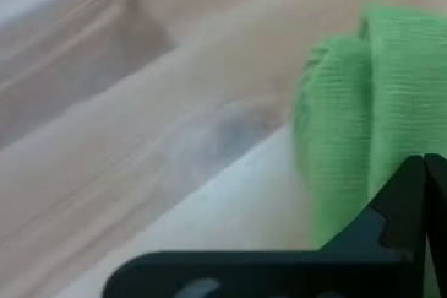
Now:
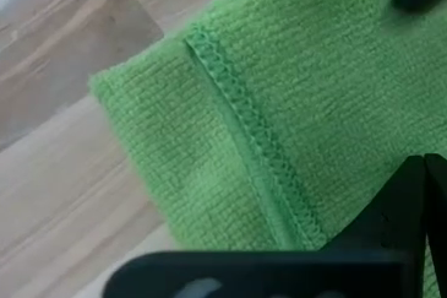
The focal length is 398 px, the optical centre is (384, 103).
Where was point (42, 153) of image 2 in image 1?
[51, 146]
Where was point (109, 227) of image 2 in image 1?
[111, 218]
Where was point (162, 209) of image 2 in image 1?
[164, 201]
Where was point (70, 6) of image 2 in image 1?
[88, 14]
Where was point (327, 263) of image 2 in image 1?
on the gripper
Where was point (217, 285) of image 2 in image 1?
on the gripper
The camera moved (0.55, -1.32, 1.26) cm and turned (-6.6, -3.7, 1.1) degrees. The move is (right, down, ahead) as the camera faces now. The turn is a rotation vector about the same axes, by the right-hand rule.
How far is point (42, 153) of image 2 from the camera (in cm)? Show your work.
In image 1: (51, 146)
Lens distortion: too large to triangulate
Depth ≈ 11.0 cm
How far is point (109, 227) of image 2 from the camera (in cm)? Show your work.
In image 1: (111, 218)
Lens distortion: small
With the camera's turn undone = (111, 218) rotated by (6.6, 3.7, -1.1) degrees = (155, 171)
Parallax in y = 171 - 227 = -56 px
Pixels from centre = 171 - 103 = 68 px
Depth = (focal length * move down - pixels from centre * move ahead) / parallax = (398 * (-1.32) - 68 * 1.26) / (-56) = (-525.36 - 85.68) / (-56) = -611.04 / (-56) = 10.9 cm
